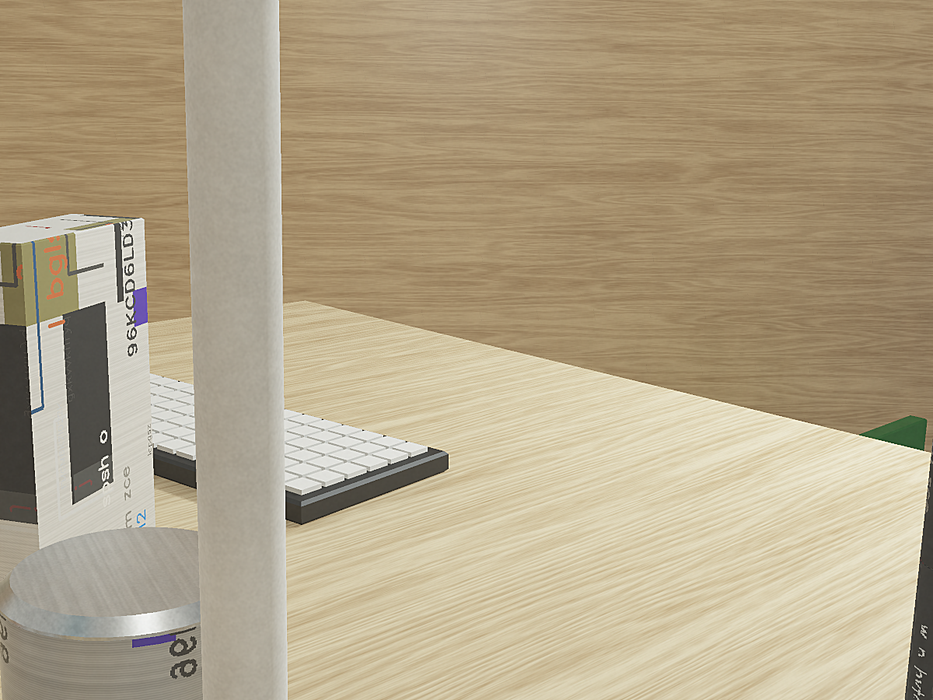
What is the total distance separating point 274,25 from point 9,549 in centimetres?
40.1

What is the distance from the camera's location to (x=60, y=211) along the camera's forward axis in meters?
3.108

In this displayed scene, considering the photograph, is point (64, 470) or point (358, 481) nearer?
point (64, 470)

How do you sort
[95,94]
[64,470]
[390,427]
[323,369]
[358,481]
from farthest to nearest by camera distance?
1. [95,94]
2. [323,369]
3. [390,427]
4. [358,481]
5. [64,470]

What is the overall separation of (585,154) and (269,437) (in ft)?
10.181

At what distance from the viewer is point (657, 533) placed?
70.2cm

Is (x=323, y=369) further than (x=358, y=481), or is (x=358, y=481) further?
(x=323, y=369)

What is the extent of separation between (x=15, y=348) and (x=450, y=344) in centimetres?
67.4

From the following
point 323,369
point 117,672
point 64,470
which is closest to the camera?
point 117,672

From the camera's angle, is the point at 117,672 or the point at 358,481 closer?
the point at 117,672

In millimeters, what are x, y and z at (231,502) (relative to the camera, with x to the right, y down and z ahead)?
(-39, 25, 205)

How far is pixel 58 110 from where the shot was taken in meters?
3.053

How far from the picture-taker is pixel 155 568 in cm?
36.4

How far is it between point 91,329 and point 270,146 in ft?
1.255

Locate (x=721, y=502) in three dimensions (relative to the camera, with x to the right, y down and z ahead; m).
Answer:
(0.154, 0.092, 0.754)

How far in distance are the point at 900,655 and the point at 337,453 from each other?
35.7 cm

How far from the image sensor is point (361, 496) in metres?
0.738

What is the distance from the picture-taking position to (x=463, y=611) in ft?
1.959

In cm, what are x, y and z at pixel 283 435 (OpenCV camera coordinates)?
(-3.1, 1.4, 21.0)

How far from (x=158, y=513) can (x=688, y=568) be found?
0.984 feet

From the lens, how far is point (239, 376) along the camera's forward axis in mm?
201

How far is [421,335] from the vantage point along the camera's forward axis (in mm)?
1197

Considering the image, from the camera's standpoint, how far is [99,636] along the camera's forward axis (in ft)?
1.081
